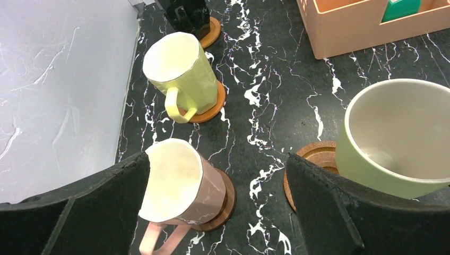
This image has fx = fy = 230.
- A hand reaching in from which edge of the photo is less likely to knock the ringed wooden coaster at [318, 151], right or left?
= left
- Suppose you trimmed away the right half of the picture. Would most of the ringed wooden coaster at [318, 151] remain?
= no
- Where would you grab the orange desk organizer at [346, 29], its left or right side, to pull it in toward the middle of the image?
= left
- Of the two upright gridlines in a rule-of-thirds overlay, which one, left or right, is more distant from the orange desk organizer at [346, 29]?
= left
